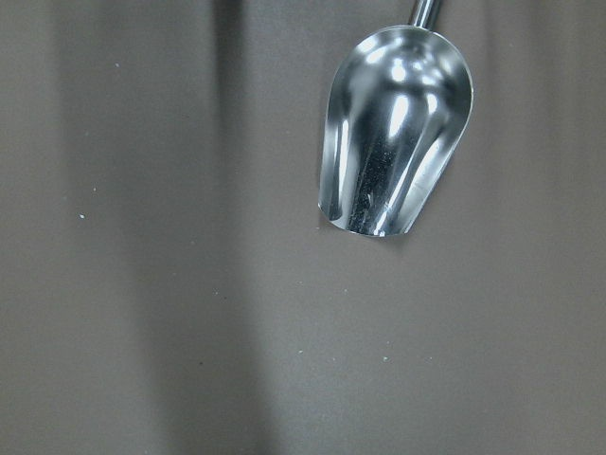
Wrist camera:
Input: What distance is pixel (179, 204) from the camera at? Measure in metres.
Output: 0.340 m
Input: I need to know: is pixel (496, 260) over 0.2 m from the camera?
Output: yes
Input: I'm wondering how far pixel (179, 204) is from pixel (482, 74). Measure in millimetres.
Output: 254 mm
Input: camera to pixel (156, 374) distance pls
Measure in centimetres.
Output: 34.9 cm
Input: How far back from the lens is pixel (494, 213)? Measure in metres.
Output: 0.342 m
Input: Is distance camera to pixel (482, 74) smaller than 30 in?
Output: yes
